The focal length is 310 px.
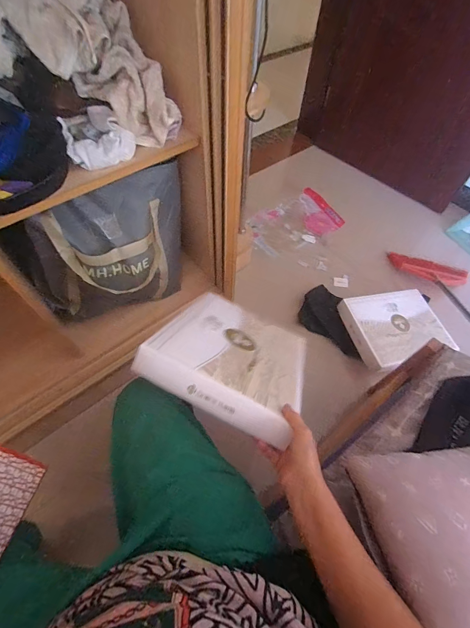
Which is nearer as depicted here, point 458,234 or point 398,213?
point 458,234

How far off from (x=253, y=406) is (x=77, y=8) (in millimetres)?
858

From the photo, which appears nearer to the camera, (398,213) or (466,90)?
(466,90)

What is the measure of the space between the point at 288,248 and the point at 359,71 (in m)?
1.160

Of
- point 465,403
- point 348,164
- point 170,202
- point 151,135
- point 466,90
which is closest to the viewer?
point 465,403

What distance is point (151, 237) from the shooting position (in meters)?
0.843

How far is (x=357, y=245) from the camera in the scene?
177.4cm

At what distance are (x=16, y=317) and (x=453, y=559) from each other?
1011 millimetres

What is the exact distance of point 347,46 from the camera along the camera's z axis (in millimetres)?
1657

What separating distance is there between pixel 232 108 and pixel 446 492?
2.328 ft

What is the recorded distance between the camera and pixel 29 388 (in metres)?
0.896

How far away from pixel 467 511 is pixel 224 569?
0.289 m

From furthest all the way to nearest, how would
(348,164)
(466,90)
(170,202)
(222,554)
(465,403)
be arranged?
(348,164) → (466,90) → (170,202) → (465,403) → (222,554)

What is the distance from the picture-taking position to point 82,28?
57.2 centimetres

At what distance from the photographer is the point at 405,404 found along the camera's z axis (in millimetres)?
595

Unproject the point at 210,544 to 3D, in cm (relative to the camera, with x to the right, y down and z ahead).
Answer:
(-3.3, 30.4, 40.3)

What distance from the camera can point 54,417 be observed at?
969 millimetres

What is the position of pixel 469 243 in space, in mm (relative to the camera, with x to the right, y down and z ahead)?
(1178, -354, 1537)

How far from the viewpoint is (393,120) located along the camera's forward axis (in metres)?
1.715

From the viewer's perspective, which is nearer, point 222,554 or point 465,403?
point 222,554

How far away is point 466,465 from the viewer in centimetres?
40.9

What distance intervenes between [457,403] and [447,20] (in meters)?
1.778

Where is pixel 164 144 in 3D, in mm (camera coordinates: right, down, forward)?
(-159, -382, 693)
